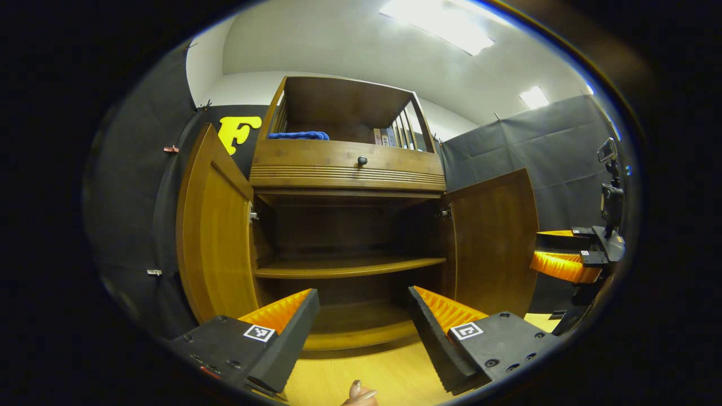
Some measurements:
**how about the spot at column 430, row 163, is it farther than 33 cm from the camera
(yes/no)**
Yes

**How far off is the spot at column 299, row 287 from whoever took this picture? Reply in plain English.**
The camera is separated from the spot at column 299, row 287 by 72.6 cm.

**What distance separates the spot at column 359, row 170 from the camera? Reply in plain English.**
From where the picture was taken, the spot at column 359, row 170 is about 46.5 cm away.

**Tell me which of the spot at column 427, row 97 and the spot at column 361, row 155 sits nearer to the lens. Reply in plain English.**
In the depth comparison of the spot at column 427, row 97 and the spot at column 361, row 155, the closer one is the spot at column 361, row 155.

